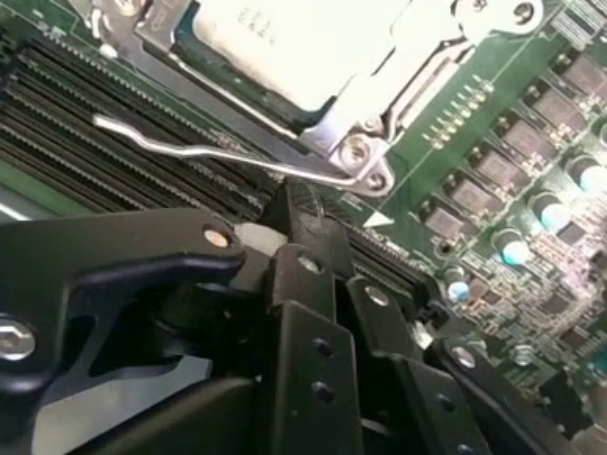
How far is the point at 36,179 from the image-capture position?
0.17 metres

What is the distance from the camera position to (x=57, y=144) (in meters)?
0.17

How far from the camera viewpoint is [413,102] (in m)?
0.16

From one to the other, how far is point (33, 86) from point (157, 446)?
12.1cm

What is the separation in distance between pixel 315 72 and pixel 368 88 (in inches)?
0.56

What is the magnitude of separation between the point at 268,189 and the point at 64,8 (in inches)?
2.77

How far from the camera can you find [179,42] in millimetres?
152

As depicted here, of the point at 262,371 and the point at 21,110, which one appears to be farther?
the point at 21,110

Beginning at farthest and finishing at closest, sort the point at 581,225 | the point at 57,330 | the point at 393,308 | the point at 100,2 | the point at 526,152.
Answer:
the point at 581,225, the point at 526,152, the point at 100,2, the point at 393,308, the point at 57,330

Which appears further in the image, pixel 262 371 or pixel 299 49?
pixel 299 49

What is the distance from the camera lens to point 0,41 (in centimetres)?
14.2

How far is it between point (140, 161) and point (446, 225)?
0.288 feet

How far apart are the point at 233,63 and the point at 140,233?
0.07 m

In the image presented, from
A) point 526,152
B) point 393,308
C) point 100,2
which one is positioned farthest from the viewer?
point 526,152

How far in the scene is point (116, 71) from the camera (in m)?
0.16

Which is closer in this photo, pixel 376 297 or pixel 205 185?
pixel 376 297

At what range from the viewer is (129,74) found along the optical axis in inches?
6.30

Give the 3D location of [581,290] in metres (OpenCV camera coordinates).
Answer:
(0.087, 0.020, 0.201)

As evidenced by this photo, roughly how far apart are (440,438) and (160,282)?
48mm

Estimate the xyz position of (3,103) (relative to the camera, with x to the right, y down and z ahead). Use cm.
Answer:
(-7.8, -3.2, 15.8)

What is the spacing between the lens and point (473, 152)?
0.17 metres

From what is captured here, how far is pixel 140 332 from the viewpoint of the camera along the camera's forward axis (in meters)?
0.10

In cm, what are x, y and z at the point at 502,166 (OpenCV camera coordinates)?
(5.3, -1.6, 17.0)
